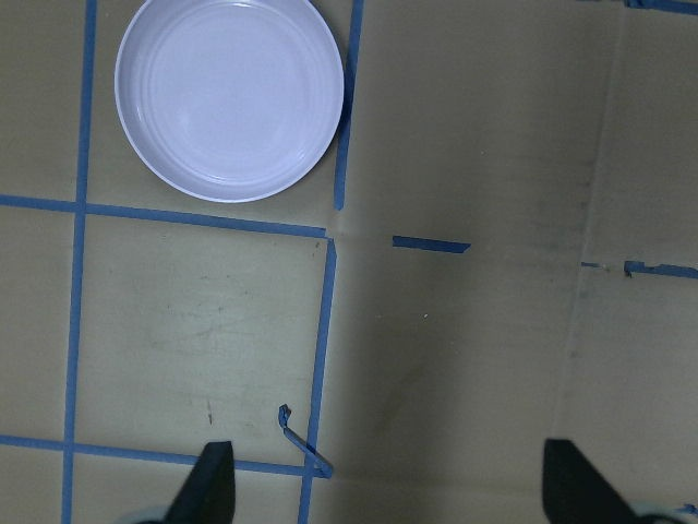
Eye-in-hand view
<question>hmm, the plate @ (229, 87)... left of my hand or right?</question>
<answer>Left</answer>
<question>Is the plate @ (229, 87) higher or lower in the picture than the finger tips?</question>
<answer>Higher</answer>
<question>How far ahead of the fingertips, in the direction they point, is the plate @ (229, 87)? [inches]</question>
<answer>12.5 in</answer>
